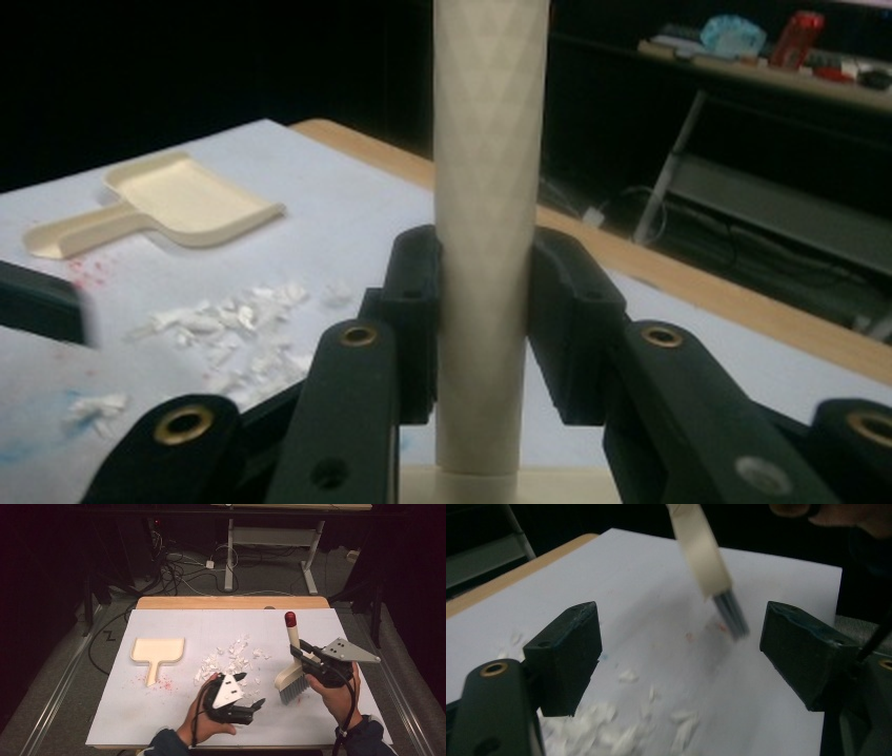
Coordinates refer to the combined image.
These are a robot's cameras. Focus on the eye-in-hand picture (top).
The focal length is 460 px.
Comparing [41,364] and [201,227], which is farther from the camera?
[201,227]

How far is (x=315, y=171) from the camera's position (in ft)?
1.81

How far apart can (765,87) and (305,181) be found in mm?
973

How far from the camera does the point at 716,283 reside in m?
0.48

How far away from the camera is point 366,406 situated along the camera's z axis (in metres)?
0.06

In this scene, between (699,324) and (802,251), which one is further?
(802,251)

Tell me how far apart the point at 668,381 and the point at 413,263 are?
0.150 feet

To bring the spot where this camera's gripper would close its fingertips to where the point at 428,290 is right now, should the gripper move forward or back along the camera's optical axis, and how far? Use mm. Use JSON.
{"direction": "back", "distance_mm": 36}

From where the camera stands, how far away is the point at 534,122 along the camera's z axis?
0.286 feet

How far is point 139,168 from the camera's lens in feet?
1.61

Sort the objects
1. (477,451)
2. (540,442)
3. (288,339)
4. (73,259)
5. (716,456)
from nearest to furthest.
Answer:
(716,456), (477,451), (540,442), (288,339), (73,259)

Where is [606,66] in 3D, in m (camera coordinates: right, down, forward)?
(0.595, -0.683, 1.675)

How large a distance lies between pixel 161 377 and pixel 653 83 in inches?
66.25

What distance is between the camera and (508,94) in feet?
0.27

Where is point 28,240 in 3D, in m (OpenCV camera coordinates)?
(-0.341, -0.009, 0.372)

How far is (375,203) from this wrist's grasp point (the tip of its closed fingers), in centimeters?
40.9

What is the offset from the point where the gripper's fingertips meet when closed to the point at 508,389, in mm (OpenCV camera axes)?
(5, 23, -15)

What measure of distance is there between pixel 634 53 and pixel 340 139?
2.492 ft

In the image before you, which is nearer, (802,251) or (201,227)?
(201,227)

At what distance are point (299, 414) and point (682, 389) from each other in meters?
0.05

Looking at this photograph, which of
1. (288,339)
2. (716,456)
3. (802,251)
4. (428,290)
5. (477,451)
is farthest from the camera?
(802,251)

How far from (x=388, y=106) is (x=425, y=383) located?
65.39 inches

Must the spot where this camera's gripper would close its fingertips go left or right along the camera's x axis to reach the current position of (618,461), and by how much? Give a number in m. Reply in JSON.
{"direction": "right", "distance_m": 0.019}

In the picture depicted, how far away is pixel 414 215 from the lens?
1.623 feet

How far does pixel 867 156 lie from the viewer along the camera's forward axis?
127.9 cm

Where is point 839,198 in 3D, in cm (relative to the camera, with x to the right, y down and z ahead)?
(118.8, -16.0, 136.4)

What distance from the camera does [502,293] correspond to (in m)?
0.09
